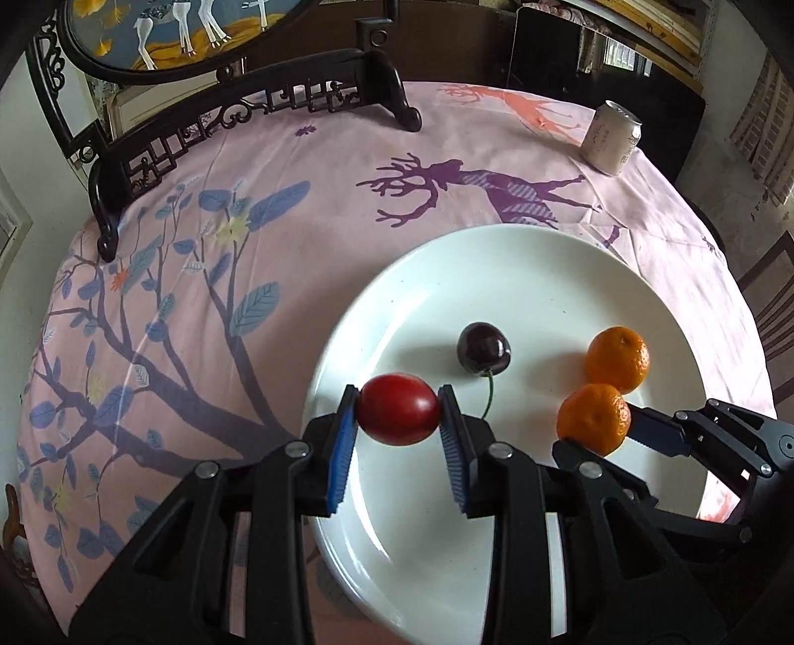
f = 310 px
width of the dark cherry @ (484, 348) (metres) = 0.027
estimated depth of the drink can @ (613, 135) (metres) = 0.244
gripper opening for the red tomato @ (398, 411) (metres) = 0.031
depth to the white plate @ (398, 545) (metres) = 0.112
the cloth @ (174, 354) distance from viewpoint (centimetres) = 16.6
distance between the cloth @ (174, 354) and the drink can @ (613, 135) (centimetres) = 47.6
